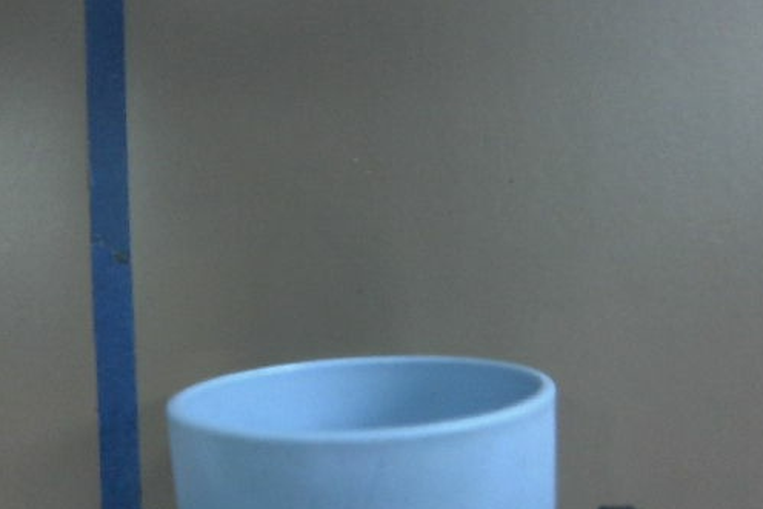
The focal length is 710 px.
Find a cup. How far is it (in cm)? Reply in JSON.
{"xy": [368, 499], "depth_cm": 13.4}
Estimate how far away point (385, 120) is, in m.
0.188
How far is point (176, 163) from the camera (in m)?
0.183
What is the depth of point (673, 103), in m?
0.196
